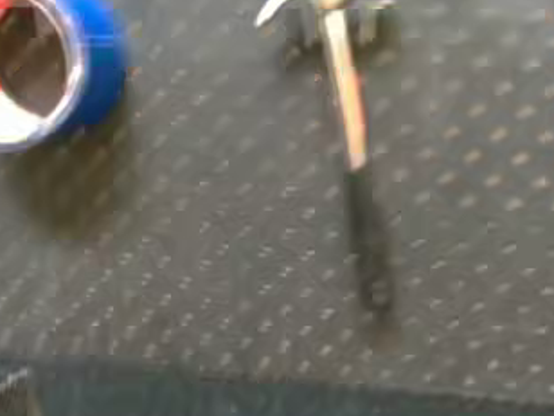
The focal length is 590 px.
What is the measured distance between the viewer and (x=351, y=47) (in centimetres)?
31.4

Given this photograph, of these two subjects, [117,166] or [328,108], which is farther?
[117,166]

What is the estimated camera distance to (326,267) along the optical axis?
35.5 cm

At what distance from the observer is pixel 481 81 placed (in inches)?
12.06

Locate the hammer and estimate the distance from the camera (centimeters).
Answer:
(342,45), 31.1 centimeters

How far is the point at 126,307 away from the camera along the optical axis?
0.39 m

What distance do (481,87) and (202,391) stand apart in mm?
248

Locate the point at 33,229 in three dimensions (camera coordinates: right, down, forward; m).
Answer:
(-0.156, 0.014, 0.388)

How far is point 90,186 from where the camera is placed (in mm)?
371

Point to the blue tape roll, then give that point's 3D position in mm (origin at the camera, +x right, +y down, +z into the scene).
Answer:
[18,54], at (-152, -90, 354)

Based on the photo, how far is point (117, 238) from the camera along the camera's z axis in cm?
37.8

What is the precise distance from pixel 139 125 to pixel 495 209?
0.695 ft

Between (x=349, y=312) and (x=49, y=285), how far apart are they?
19.8 cm

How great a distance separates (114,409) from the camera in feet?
1.20

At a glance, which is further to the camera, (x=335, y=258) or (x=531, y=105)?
(x=335, y=258)

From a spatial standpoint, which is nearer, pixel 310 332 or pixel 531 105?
pixel 531 105

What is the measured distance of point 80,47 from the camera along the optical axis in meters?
0.31

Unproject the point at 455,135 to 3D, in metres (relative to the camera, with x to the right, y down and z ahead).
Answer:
(0.098, -0.039, 0.317)

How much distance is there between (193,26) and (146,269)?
0.503ft
